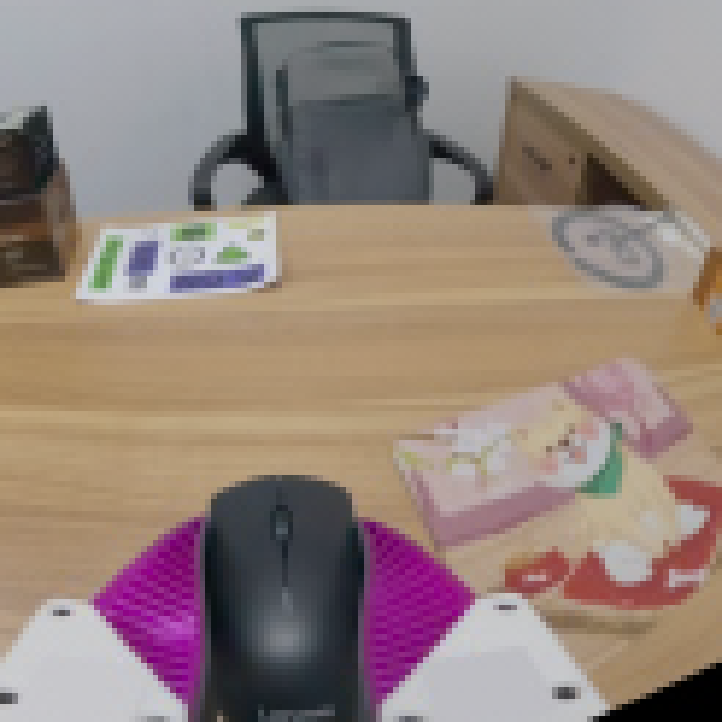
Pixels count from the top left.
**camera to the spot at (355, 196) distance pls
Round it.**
41 inches.

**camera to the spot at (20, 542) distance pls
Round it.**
10 inches.

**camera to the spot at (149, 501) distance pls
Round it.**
12 inches.

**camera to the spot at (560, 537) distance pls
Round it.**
12 inches.

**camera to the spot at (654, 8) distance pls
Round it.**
41 inches.

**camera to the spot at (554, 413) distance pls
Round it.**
15 inches.

